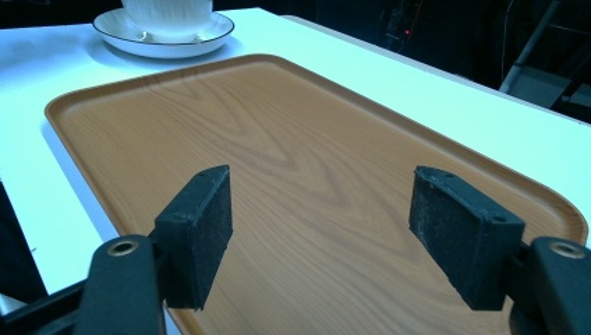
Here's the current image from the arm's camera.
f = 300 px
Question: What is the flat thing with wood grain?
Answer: It is a brown tray with rounded corners and a raised rim.

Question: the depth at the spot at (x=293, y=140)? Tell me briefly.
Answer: It's roughly 27.4 cm from the lens.

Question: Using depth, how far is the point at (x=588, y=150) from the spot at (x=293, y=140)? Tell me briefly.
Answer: Roughly 31.7 cm.

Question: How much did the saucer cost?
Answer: The photo can't show what the saucer cost.

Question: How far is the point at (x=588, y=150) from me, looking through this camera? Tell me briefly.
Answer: Approximately 32.0 cm.

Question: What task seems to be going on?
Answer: Unclear; the gripper is open and holding nothing.

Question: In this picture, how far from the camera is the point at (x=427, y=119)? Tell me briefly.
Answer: Roughly 33.9 cm from the viewpoint.

